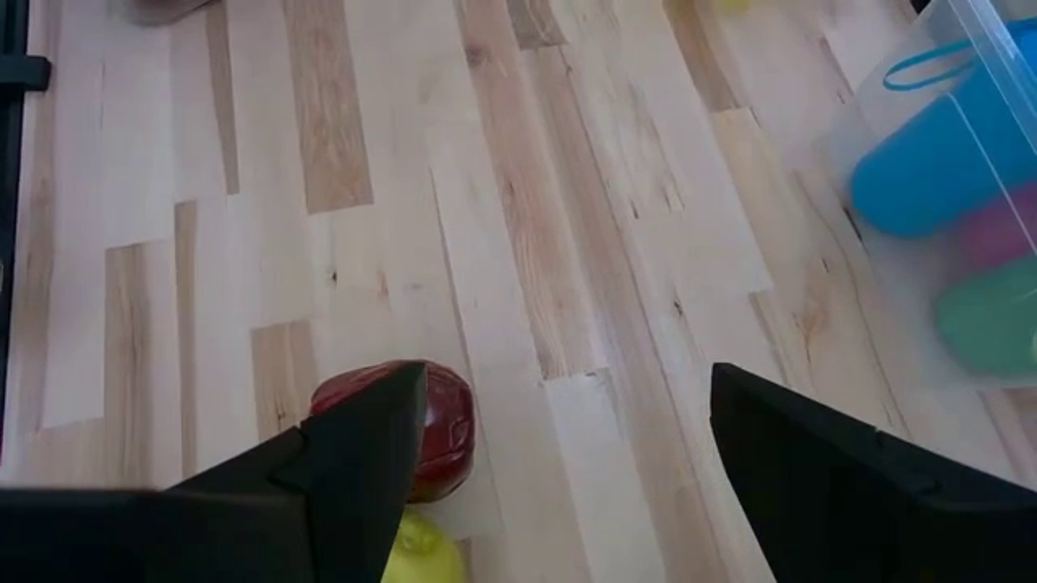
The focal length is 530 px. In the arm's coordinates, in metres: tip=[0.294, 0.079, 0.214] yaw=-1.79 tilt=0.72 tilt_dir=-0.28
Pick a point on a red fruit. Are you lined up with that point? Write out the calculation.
Red fruit: at (448, 442)
Where the gripper would land if lowered vertically: (516, 454)
Gap right in the picture ~ -0.037 m
Gap up in the picture ~ 0.001 m
Picture right, in the arm's axes = (cos(yaw), sin(yaw)) = (cos(-1.79), sin(-1.79)) = (-0.217, -0.976)
Picture up, in the arm's axes = (-sin(yaw), cos(yaw)) = (0.976, -0.217)
Move = gap right * picture right + gap up * picture up = -0.037 * (-0.217, -0.976) + 0.001 * (0.976, -0.217) = (0.009, 0.036) m
Goal = tip + move = (0.294, 0.079) + (0.009, 0.036) = (0.303, 0.115) m
Length of the move = sqrt(0.009**2 + 0.036**2) = 0.037 m
Lined up (within 0.02 m)? 0.037 >= 0.02, so no
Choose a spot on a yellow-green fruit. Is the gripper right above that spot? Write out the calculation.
Yellow-green fruit: at (423, 557)
Where the gripper would land if lowered vertically: (516, 454)
Gap right in the picture ~ -0.047 m
Gap up in the picture ~ -0.051 m
Picture right, in the arm's axes = (cos(yaw), sin(yaw)) = (cos(-1.79), sin(-1.79)) = (-0.217, -0.976)
Picture up, in the arm's axes = (-sin(yaw), cos(yaw)) = (0.976, -0.217)
Move = gap right * picture right + gap up * picture up = -0.047 * (-0.217, -0.976) + (-0.051) * (0.976, -0.217) = (-0.040, 0.057) m
Goal = tip + move = (0.294, 0.079) + (-0.040, 0.057) = (0.254, 0.136) m
Length of the move = sqrt((-0.040)**2 + 0.057**2) = 0.070 m
Lined up (within 0.02 m)? 0.070 >= 0.02, so no
